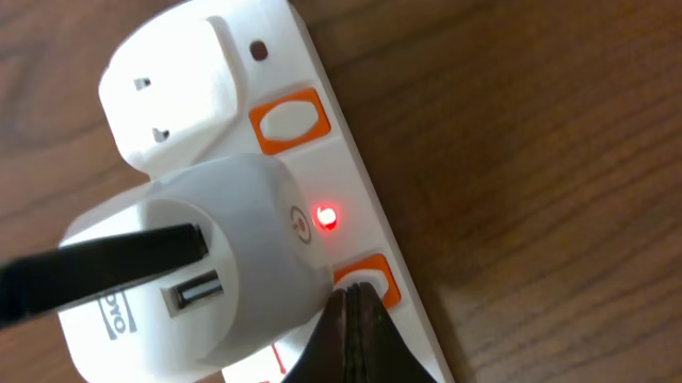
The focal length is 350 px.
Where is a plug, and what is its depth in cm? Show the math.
Position in the image: (168, 86)
Edges: (149, 22), (197, 157)
Size in the image = √((197 - 149)² + (157 - 22)²) = 143 px
True size ≈ 4.5 cm
Distance from the camera = focal length × true size / size in the image = 350 × 4.5 / 143 = 11.0 cm
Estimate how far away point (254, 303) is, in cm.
7.2
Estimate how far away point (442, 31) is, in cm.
11.2
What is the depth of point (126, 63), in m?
0.108
